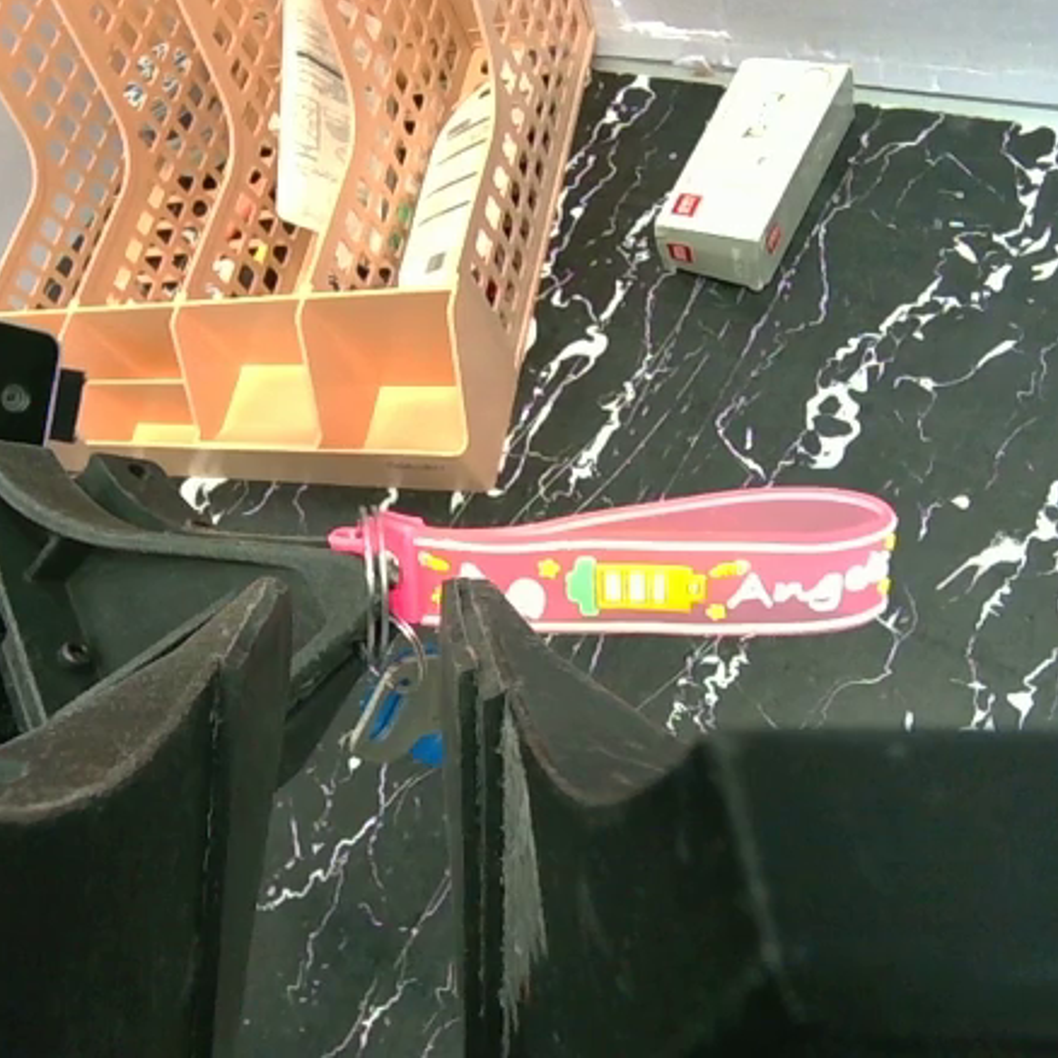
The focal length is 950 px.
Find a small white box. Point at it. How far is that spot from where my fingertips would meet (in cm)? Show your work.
Where the fingertips would meet: pixel (363, 594), depth ≈ 14.9 cm
Small white box: pixel (733, 213), depth ≈ 45.2 cm
Ahead = object depth - fingertip depth = 45.2 - 14.9 = 30.3 cm
Right of the fingertips ≈ 16.0 cm
Down from the fingertips ≈ -14.7 cm
Distance = sqrt(ahead^2 + right^2 + down^2) = sqrt(30.3^2 + 16.0^2 + (-14.7)^2) = 37.3 cm
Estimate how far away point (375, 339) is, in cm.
48.8
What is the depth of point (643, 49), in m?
0.568
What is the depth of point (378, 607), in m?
0.178
